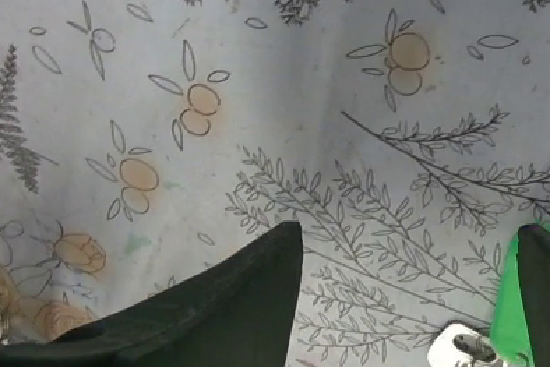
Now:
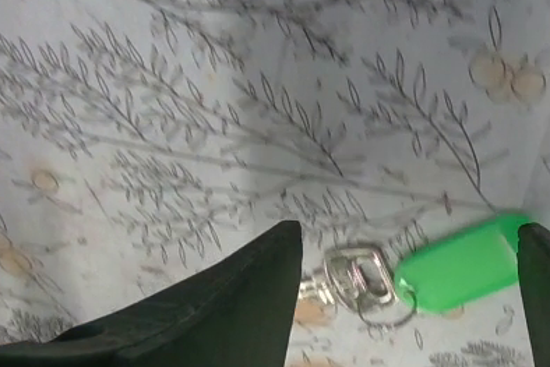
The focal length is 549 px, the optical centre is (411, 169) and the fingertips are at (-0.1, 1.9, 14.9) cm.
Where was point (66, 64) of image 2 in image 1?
[312, 188]
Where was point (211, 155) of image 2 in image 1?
[416, 291]
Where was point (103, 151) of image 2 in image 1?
[311, 262]
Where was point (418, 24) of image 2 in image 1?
out of view
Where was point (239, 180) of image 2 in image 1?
[432, 315]
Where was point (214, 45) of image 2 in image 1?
[465, 210]
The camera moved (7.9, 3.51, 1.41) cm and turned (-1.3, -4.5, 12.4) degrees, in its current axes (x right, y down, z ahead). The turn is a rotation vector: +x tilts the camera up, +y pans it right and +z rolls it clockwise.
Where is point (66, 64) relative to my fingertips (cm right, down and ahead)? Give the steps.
In image 1: (312, 188)
Lens distortion: small
Corrected for the turn = (312, 188) rotated by (1.3, 4.5, -12.4) degrees = (361, 191)
Shift in x = 361 - 66 = 295 px
Pixels from centre = 361 - 411 = -50 px
Depth = (focal length * move right - pixels from centre * move ahead) / shift = (549 * 7.9 - (-50) * 1.41) / 295 = (4337.1 - (-70.5)) / 295 = 4407.6 / 295 = 14.9 cm
Right of the camera = (x - centre x) * depth / focal length = (66 - 411) * 14.9 / 549 = -9.4 cm
Down from the camera = (y - centre y) * depth / focal length = (64 - 169) * 14.9 / 549 = -2.8 cm
From the fingertips = (right, down, depth) - fingertips = (-9.4, -2.8, 14.9) - (-0.1, 1.9, 14.9) = (-9.3, -4.7, 0.0) cm
Would closing now pinch that exact spot? no
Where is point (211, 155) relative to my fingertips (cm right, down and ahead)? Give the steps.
In image 1: (416, 291)
Lens distortion: small
Corrected for the turn = (416, 291) rotated by (1.3, 4.5, -12.4) degrees = (484, 270)
Shift in x = 484 - 211 = 273 px
Pixels from centre = 484 - 411 = 73 px
Depth = (focal length * move right - pixels from centre * move ahead) / shift = (549 * 7.9 - 73 * 1.41) / 273 = (4337.1 - 102.93) / 273 = 4234.17 / 273 = 15.5 cm
Right of the camera = (x - centre x) * depth / focal length = (211 - 411) * 15.5 / 549 = -5.6 cm
Down from the camera = (y - centre y) * depth / focal length = (155 - 169) * 15.5 / 549 = -0.4 cm
From the fingertips = (right, down, depth) - fingertips = (-5.6, -0.4, 15.5) - (-0.1, 1.9, 14.9) = (-5.5, -2.3, 0.6) cm
Would closing now pinch that exact spot? no
